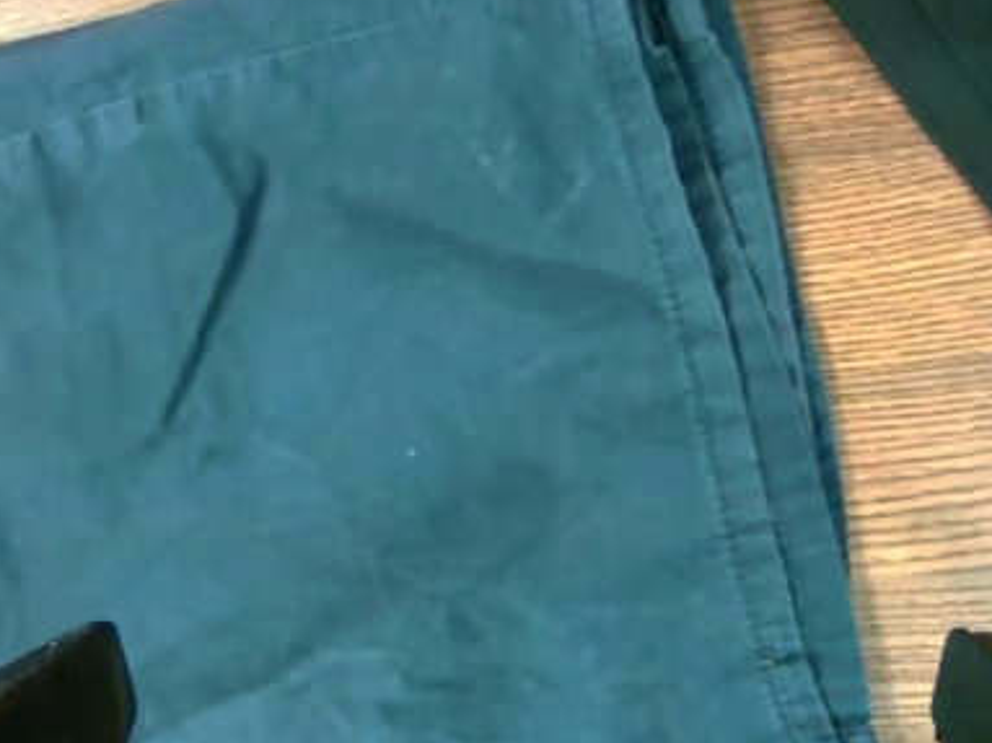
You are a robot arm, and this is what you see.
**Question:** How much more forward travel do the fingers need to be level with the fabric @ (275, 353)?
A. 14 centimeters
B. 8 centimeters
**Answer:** A

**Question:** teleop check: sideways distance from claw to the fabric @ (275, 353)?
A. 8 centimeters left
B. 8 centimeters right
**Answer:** A

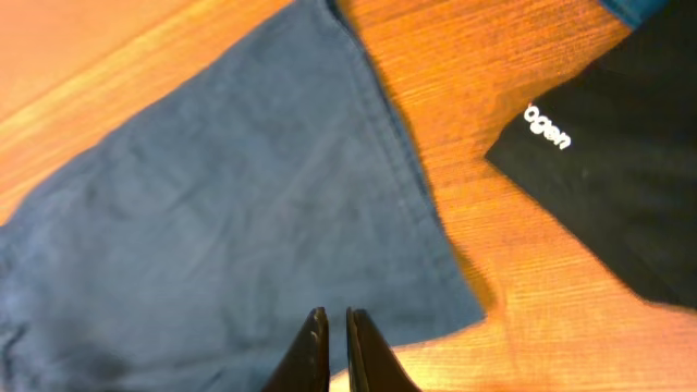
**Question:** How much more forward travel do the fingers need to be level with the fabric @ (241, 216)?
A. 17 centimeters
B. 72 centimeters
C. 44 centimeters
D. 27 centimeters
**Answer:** A

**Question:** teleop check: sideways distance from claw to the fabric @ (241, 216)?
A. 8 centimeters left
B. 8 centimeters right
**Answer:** A

